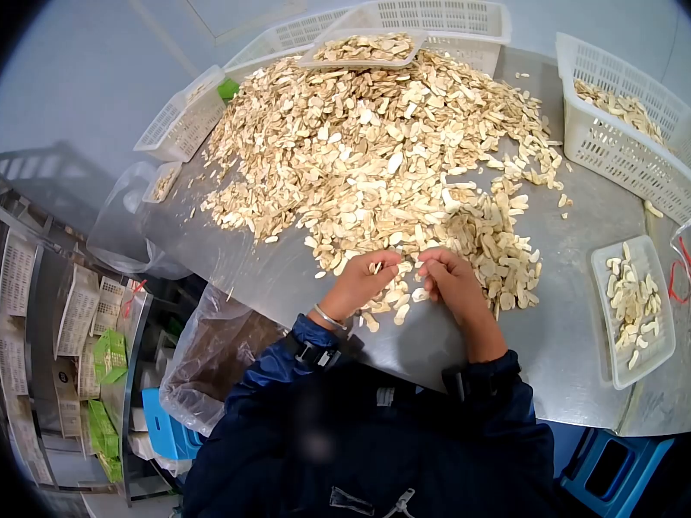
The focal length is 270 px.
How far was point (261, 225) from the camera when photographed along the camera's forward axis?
610 millimetres

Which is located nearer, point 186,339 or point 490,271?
point 490,271

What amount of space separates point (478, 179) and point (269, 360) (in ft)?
1.698

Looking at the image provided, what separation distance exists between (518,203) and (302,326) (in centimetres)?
44.7

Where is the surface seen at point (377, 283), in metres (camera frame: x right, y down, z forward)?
(0.047, 0.036, 0.386)

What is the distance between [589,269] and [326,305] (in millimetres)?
485

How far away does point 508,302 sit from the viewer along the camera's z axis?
0.373 m

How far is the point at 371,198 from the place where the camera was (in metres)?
0.509

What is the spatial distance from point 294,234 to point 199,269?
337mm

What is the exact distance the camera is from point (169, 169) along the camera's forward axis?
3.463ft

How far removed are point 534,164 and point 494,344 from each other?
41.6cm

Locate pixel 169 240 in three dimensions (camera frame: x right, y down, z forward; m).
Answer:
(-0.666, -0.065, 0.834)

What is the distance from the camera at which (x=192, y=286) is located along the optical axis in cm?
189.4

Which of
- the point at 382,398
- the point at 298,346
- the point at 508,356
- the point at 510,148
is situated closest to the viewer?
the point at 508,356

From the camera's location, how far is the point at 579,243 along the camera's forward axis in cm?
35.7

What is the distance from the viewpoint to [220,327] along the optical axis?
814mm

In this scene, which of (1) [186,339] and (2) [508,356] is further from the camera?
(1) [186,339]

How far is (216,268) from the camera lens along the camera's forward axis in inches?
25.46

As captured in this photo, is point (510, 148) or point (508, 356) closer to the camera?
point (508, 356)

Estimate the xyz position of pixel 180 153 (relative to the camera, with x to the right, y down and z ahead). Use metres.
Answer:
(-0.739, -0.460, 0.934)

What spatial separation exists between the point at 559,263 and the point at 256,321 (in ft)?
3.417

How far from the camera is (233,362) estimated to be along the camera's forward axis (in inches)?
35.97

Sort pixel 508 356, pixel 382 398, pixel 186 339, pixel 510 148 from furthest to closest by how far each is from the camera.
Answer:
1. pixel 186 339
2. pixel 510 148
3. pixel 382 398
4. pixel 508 356
